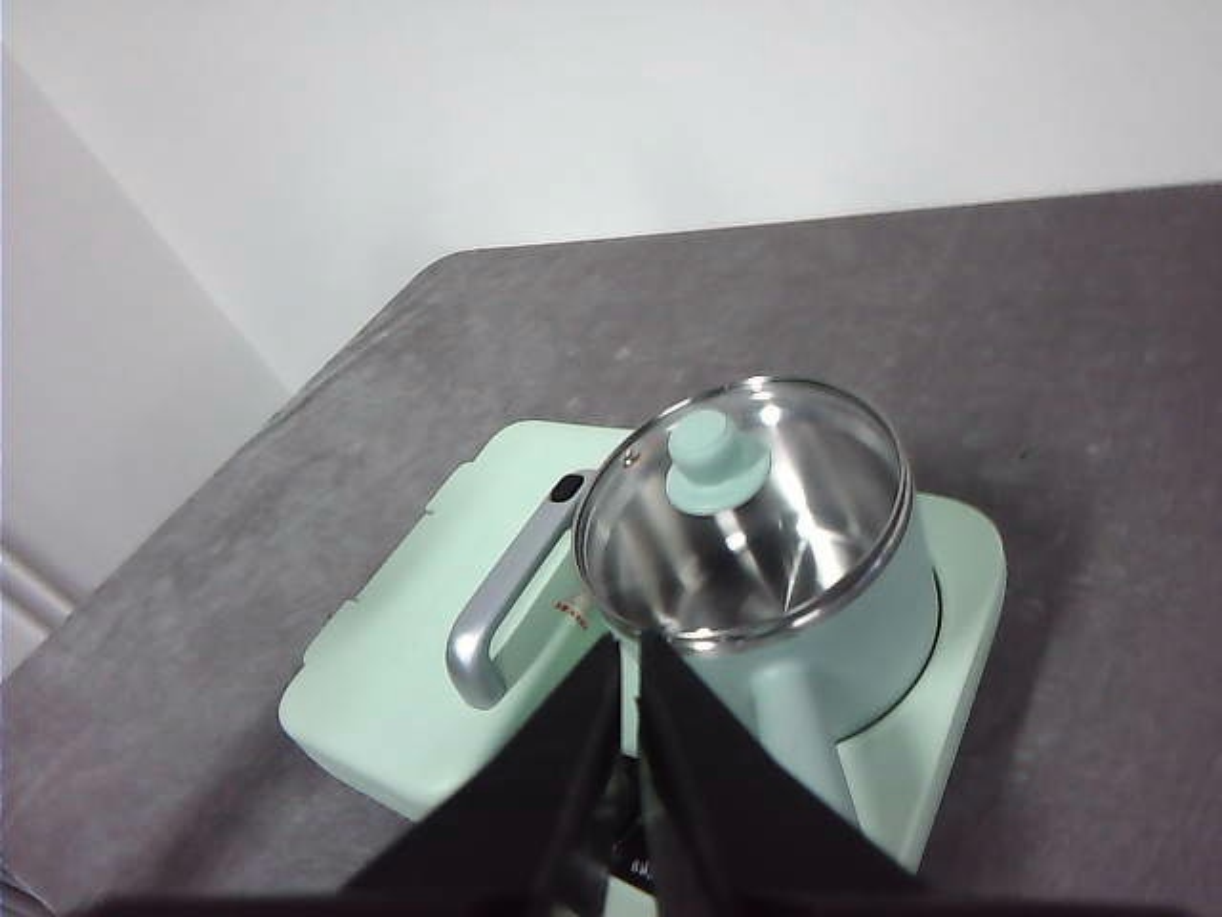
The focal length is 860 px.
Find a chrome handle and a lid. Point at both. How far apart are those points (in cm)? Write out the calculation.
Chrome handle: pixel (478, 679), depth ≈ 42.6 cm
Lid: pixel (774, 514), depth ≈ 40.4 cm
Gap across the image ≈ 16.5 cm
Depth gap = 42.6 − 40.4 = 2.2 cm
Distance = √(gap across the image² + depth gap²) = √(16.5² + 2.2²) = 16.6 cm
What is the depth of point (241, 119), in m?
1.153
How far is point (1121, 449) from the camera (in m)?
0.501
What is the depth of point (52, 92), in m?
1.328
